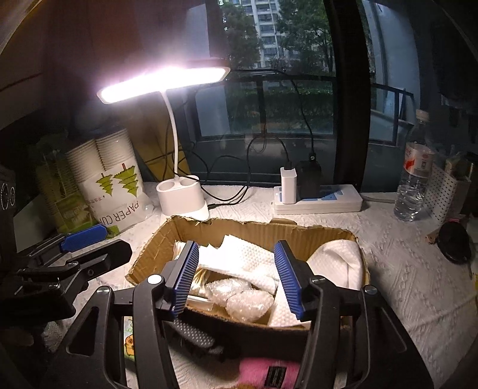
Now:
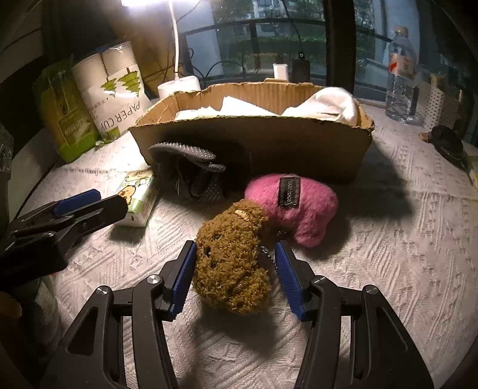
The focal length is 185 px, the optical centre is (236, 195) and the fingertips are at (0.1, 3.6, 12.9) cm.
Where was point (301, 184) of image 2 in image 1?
[286, 372]
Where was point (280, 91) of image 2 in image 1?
[286, 233]
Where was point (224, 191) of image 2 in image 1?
[220, 359]
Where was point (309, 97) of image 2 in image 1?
[317, 247]
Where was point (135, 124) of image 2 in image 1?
[131, 268]
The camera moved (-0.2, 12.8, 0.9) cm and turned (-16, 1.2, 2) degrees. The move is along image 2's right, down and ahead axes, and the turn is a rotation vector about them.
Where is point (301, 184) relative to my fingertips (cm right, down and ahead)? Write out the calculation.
Match in image 1: (286, 372)
Lens distortion: too large to triangulate
Estimated depth ~ 13.1 cm
Right of the camera ~ 4.8 cm
Down from the camera ~ -0.8 cm
Offset = (right, down, depth) - fingertips = (4.8, -0.8, 13.1) - (0.1, 3.6, 12.9) = (4.7, -4.4, 0.2) cm
Between the fingers? no
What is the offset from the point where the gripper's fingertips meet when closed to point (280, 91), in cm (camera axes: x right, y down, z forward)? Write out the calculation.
Match in image 1: (286, 233)
Lens distortion: too large to triangulate
Estimated depth ~ 22.2 cm
Right of the camera ~ 6.2 cm
Down from the camera ~ -14.5 cm
Offset = (right, down, depth) - fingertips = (6.2, -14.5, 22.2) - (0.1, 3.6, 12.9) = (6.1, -18.1, 9.3) cm
Between the fingers? no
